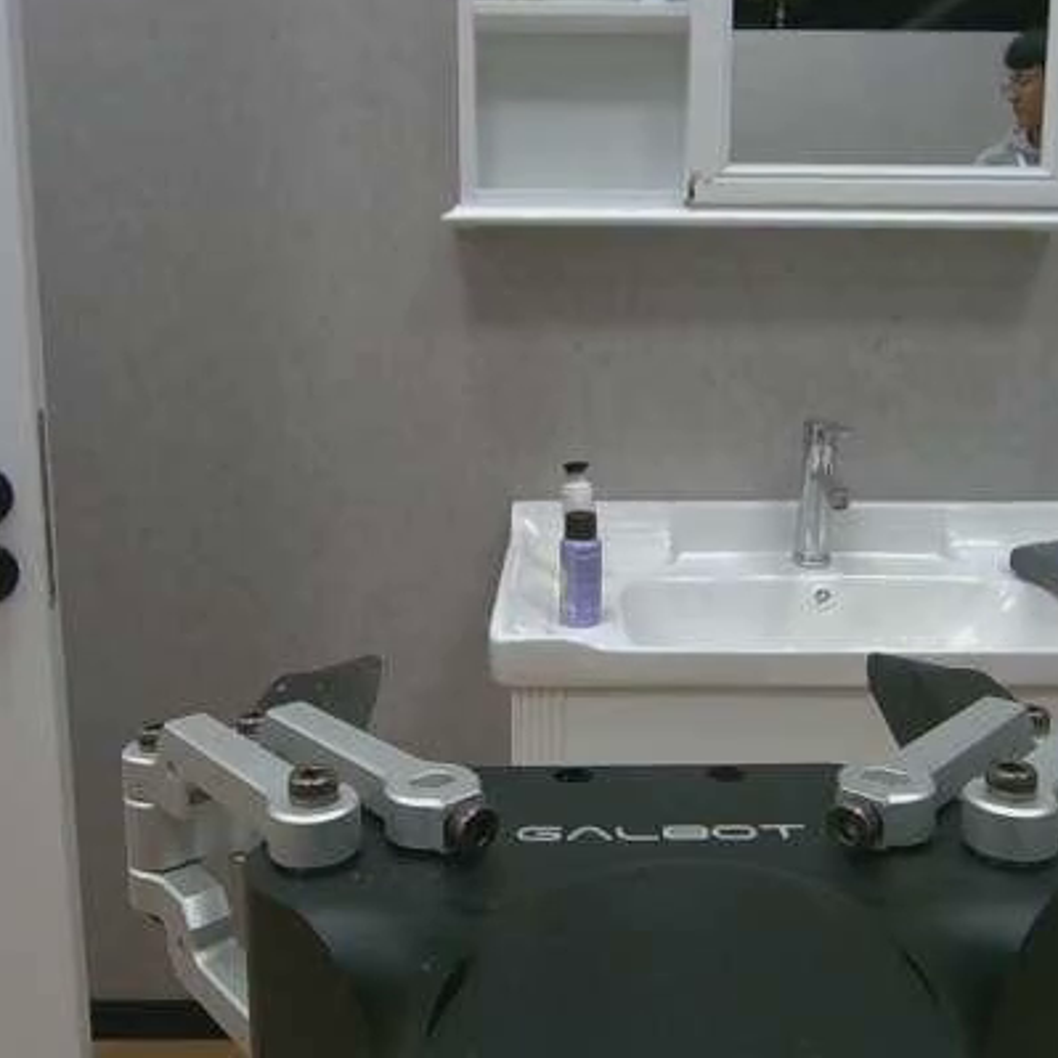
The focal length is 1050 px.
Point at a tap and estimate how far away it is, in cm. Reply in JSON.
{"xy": [823, 486], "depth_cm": 131.5}
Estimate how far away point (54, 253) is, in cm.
132.5
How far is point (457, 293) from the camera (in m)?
1.39
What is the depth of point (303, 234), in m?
1.38
